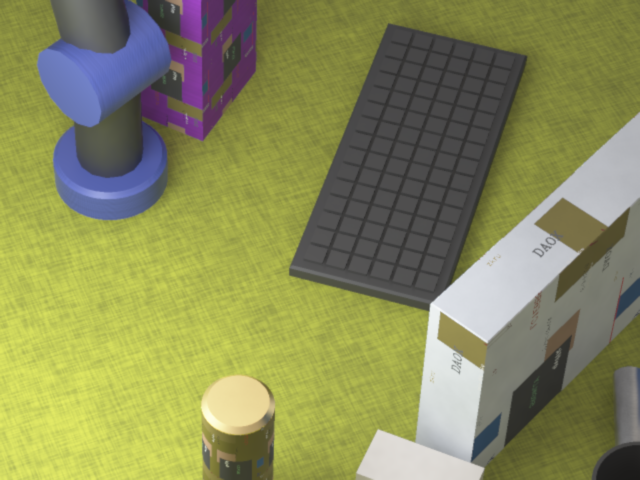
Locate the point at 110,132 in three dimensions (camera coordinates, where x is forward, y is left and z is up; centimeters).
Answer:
(184.5, 17.1, 8.8)

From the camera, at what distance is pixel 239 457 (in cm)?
163.2

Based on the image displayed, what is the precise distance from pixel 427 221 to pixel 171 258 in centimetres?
21.6

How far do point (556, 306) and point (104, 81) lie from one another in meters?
0.400

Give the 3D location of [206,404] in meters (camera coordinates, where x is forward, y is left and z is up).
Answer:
(1.621, 0.081, -0.118)

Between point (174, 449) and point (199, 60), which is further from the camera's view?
point (199, 60)

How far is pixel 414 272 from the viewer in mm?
1855

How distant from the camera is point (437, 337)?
64.83 inches

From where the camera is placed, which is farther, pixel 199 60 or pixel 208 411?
pixel 199 60

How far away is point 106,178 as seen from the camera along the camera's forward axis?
1.887 m

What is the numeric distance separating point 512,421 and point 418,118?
335mm

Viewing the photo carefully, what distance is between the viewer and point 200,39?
1.868 m

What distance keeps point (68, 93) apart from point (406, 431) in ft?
1.250

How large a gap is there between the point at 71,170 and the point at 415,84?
1.049ft

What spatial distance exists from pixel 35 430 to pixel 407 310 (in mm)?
320

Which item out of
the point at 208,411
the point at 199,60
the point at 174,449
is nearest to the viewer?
the point at 208,411

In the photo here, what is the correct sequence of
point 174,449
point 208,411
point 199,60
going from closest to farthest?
point 208,411
point 174,449
point 199,60

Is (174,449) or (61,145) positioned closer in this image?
(174,449)

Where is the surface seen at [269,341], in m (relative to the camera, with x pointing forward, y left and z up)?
(1.827, 0.041, -0.082)

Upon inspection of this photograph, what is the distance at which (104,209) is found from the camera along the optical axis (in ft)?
6.194

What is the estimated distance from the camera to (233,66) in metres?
1.961

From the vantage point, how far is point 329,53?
2037 mm

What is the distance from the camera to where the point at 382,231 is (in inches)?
74.12
